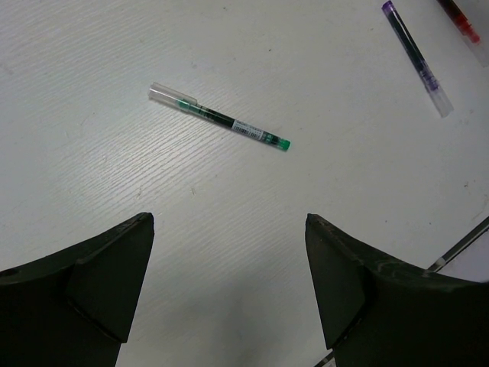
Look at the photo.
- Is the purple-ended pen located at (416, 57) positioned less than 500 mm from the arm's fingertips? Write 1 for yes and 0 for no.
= 1
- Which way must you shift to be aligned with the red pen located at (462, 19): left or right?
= right
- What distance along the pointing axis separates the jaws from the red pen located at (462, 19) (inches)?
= 11.4
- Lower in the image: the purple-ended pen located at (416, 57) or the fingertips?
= the fingertips
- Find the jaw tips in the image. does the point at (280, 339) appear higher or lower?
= lower
